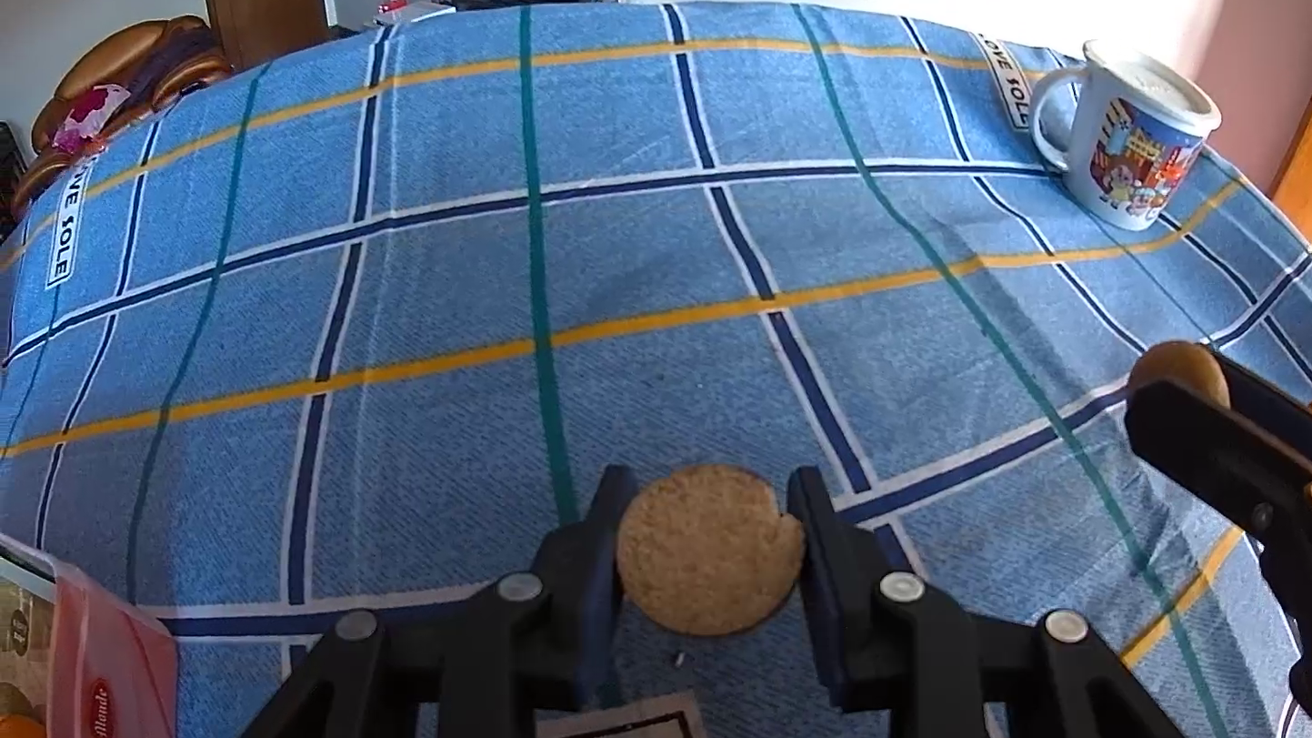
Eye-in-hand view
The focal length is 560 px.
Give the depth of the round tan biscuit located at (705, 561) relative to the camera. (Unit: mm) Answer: 90 millimeters
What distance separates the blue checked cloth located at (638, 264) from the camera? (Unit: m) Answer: 0.200 meters
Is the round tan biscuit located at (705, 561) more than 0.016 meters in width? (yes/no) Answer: yes
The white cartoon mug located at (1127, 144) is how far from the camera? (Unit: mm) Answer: 235 millimeters
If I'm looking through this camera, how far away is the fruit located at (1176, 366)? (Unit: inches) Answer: 3.4 inches
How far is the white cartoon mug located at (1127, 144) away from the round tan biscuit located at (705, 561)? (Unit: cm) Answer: 31.6 centimeters
